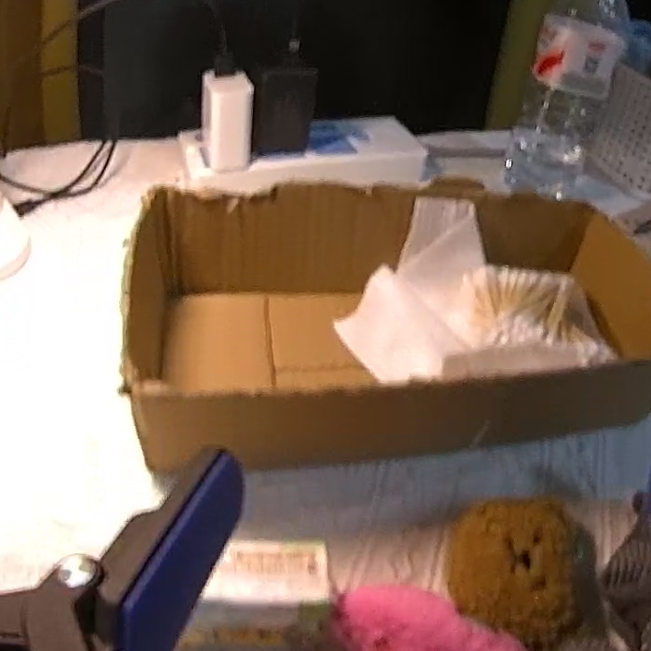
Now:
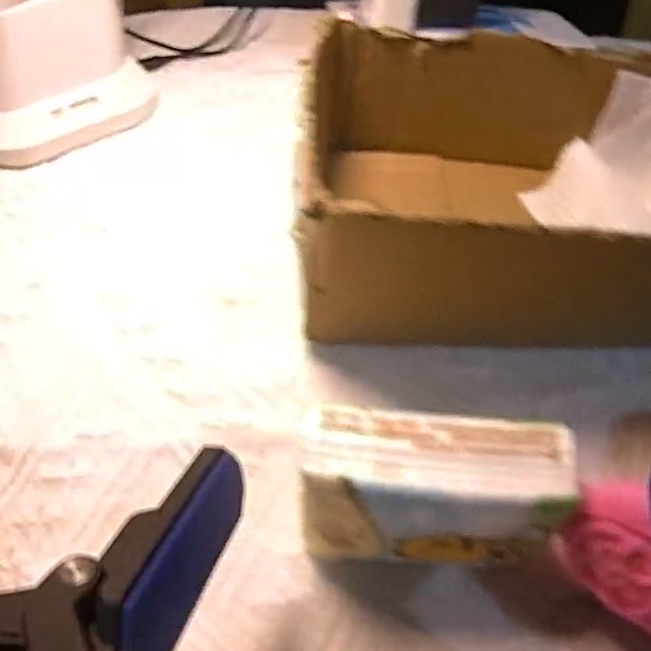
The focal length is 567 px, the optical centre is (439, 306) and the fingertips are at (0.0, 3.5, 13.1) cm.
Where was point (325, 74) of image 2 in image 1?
[146, 247]
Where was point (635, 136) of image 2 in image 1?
[439, 256]
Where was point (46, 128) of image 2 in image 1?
out of view
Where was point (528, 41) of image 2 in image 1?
[331, 185]
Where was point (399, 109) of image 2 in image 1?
[222, 257]
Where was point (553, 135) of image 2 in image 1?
[363, 263]
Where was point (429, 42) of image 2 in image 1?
[240, 198]
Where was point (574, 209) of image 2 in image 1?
[376, 336]
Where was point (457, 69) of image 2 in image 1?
[269, 218]
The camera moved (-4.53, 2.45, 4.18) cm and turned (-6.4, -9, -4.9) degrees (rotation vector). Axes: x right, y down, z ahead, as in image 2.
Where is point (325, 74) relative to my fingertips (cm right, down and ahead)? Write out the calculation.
Match in image 1: (146, 247)
Lens distortion: too large to triangulate
Estimated depth ≈ 21.0 cm
Right of the camera ≈ -4.6 cm
Down from the camera ≈ -9.3 cm
Offset = (right, down, depth) − fingertips = (-4.6, -9.3, 21.0) − (0.0, 3.5, 13.1) = (-4.6, -12.8, 7.9) cm
Would closing now pinch that exact spot? no
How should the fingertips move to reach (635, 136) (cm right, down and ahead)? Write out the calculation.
Match in image 1: (439, 256)
Lens distortion: too large to triangulate
Estimated depth ≈ 26.3 cm
Right of the camera ≈ 9.8 cm
Down from the camera ≈ -8.5 cm
Offset = (right, down, depth) − fingertips = (9.8, -8.5, 26.3) − (0.0, 3.5, 13.1) = (9.8, -12.0, 13.2) cm
Would closing now pinch that exact spot? no
